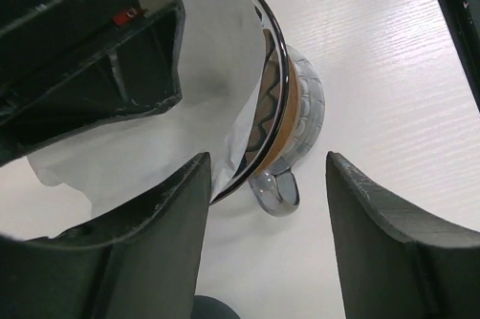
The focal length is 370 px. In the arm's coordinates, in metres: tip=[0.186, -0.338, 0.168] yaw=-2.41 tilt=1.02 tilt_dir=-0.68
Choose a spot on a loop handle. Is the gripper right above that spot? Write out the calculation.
Loop handle: at (279, 192)
Spot straight below the gripper: (321, 160)
Offset right in the image: about -0.030 m
Offset up in the image: about -0.024 m
Image right, in the arm's axes = (cos(yaw), sin(yaw)) = (cos(-2.41), sin(-2.41)) = (-0.744, -0.668)
Image up, in the arm's axes = (-sin(yaw), cos(yaw)) = (0.668, -0.744)
Move = offset right * image right + offset up * image up = -0.030 * (-0.744, -0.668) + (-0.024) * (0.668, -0.744) = (0.006, 0.038) m
Goal = tip + move = (0.186, -0.338) + (0.006, 0.038) = (0.192, -0.300) m
Length of the move = sqrt(0.006^2 + 0.038^2) = 0.038 m
Lined up (within 0.02 m)? 0.038 >= 0.02, so no
